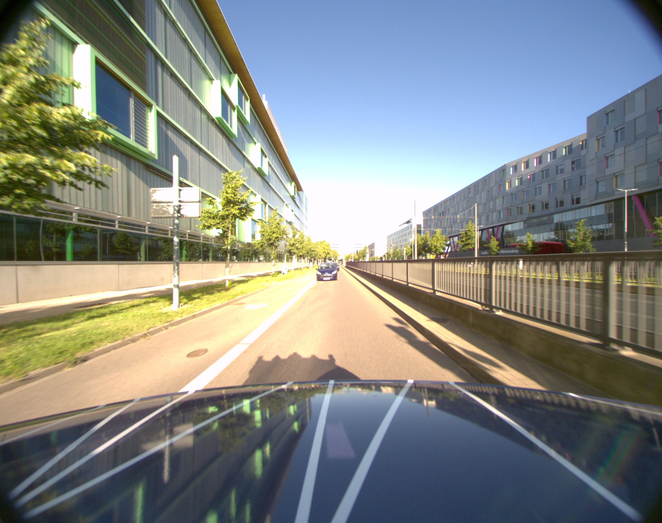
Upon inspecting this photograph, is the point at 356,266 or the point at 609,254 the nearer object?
the point at 356,266

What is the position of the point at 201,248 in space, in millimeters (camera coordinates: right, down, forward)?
(-14110, -1676, 25071)

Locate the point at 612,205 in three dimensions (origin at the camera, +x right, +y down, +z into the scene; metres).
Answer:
(47.86, -9.99, 39.70)

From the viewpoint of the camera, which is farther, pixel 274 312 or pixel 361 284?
pixel 361 284

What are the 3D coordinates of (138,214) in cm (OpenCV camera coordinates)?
(-1097, -278, 1313)

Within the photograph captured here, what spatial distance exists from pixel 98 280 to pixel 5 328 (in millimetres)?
6001

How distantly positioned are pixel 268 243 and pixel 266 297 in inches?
501

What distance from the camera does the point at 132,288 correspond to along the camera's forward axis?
12677 mm

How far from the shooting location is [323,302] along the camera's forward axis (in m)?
9.76

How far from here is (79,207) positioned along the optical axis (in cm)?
1016

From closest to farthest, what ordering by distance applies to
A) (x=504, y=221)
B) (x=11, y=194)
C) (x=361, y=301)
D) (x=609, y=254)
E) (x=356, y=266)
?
(x=11, y=194), (x=361, y=301), (x=356, y=266), (x=609, y=254), (x=504, y=221)

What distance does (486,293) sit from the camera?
424 cm

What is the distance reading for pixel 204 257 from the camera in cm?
2834

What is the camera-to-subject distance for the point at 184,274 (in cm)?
1700

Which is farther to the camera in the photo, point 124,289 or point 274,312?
point 124,289

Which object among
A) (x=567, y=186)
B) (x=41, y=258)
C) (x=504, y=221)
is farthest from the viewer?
(x=504, y=221)

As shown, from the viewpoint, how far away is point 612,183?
128ft

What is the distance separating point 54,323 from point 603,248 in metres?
64.5

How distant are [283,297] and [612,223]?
192ft

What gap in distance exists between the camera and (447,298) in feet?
18.8

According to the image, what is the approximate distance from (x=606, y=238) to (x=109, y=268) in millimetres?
66166

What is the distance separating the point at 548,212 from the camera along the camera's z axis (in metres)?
54.3

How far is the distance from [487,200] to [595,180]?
2992 centimetres
